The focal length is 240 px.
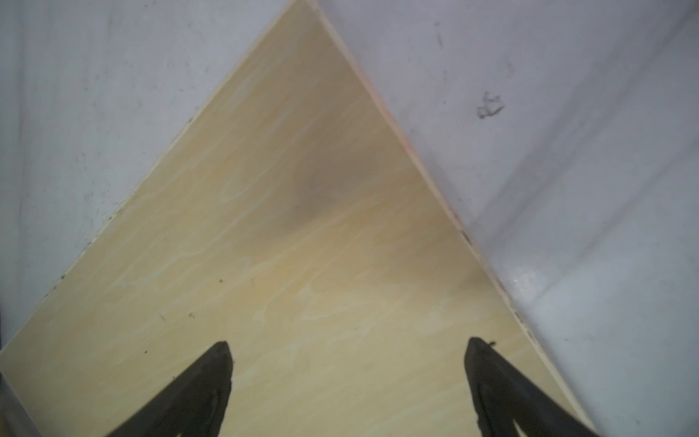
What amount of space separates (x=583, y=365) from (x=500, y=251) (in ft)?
0.211

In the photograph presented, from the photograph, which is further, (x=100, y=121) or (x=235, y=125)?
(x=100, y=121)

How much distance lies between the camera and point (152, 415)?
0.204 ft

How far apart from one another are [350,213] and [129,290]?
186mm

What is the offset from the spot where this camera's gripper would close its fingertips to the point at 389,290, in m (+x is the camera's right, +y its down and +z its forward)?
(0.024, -0.012, 0.039)

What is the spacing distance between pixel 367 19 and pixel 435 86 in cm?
4.4

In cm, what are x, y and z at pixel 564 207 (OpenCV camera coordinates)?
(9.7, -0.2, 10.8)

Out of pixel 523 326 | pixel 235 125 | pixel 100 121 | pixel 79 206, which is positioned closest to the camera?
pixel 523 326

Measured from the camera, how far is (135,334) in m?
0.195

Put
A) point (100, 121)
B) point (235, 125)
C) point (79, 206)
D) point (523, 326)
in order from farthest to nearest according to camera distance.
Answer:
point (79, 206) > point (100, 121) > point (235, 125) > point (523, 326)

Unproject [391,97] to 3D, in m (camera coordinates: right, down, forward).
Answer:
(0.022, -0.052, 0.119)

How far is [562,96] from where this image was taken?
102 mm

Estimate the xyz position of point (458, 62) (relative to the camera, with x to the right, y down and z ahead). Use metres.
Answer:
(0.051, -0.063, 0.109)

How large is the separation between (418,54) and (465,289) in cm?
10.8

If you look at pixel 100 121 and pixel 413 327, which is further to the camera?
pixel 100 121

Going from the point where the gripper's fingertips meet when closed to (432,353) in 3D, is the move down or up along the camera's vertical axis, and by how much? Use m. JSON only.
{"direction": "down", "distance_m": 0.021}

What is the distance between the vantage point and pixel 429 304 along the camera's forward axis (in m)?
0.130

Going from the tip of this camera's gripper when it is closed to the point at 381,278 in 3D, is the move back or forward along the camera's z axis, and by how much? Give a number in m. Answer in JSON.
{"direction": "forward", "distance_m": 0.040}

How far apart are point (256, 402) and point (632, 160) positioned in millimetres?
243

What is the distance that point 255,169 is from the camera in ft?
0.470

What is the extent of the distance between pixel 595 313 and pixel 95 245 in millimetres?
319

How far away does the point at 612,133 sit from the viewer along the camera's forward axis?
0.100m

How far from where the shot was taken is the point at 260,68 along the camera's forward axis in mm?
133

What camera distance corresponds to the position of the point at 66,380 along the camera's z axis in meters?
0.233

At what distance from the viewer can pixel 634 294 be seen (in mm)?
107

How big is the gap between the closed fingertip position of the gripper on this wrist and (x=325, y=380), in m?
0.078
